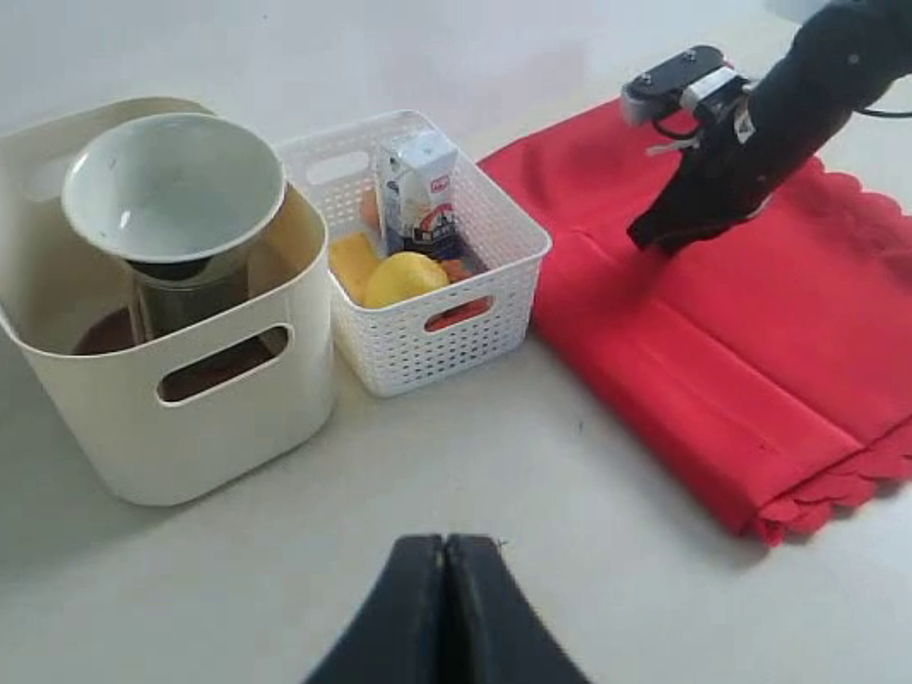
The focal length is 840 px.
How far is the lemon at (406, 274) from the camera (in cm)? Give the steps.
Actual size ~ 5.4 cm
Edge pixels: (365, 288), (438, 264)
Size in the image = sqrt((438 - 365)**2 + (288 - 264)**2) = 77 px
Depth = focal length * actual size / size in the image = 840 * 5.4 / 77 = 58.9 cm
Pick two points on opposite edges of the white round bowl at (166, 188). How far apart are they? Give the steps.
Actual size ~ 12.8 cm
Edge pixels: (64, 188), (284, 188)
Size in the image = 284 - 64 = 220 px
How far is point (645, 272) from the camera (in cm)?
66.4
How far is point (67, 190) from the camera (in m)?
0.492
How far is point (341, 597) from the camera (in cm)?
47.4
